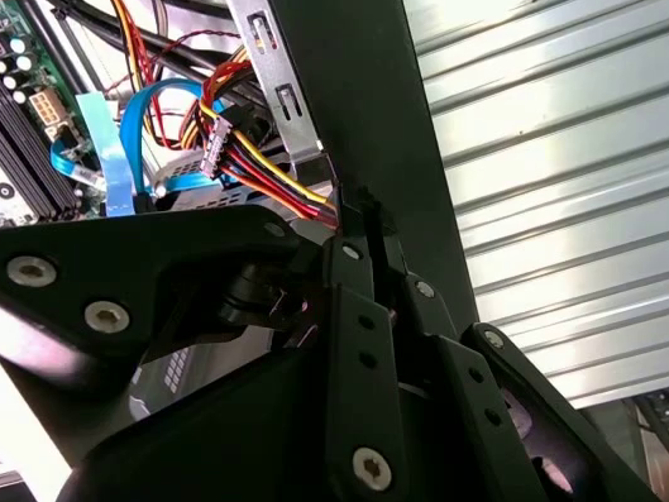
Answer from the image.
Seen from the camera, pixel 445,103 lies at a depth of 33 cm.
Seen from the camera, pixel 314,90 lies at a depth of 16 cm.
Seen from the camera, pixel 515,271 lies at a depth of 41 cm.
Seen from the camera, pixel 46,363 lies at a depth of 7 cm.
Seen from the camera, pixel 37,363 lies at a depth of 7 cm.
